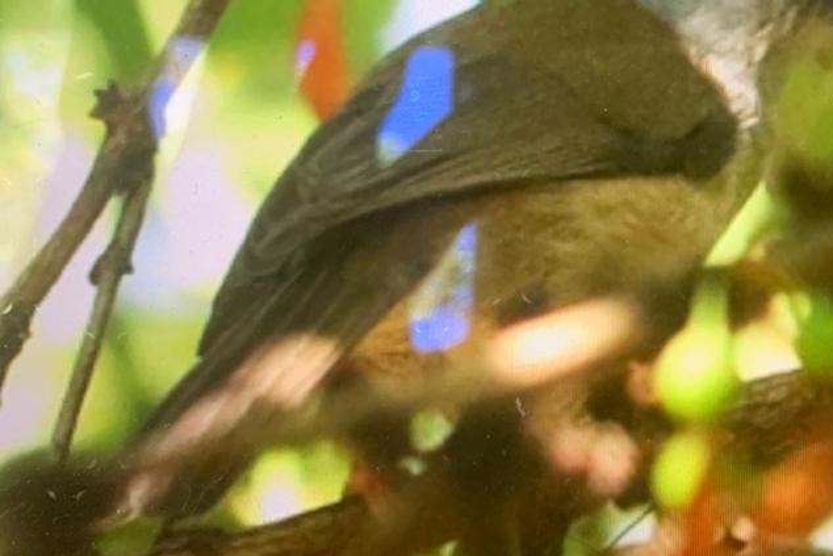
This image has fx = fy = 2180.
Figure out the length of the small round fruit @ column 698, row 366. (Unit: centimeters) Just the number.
1.8
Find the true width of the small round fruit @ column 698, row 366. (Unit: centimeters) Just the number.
1.1
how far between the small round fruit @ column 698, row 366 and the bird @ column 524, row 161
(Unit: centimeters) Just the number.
3.8
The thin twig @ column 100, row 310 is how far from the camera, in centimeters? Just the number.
29.1
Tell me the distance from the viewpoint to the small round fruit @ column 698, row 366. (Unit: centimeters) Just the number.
30.8
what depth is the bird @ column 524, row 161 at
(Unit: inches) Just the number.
11.9
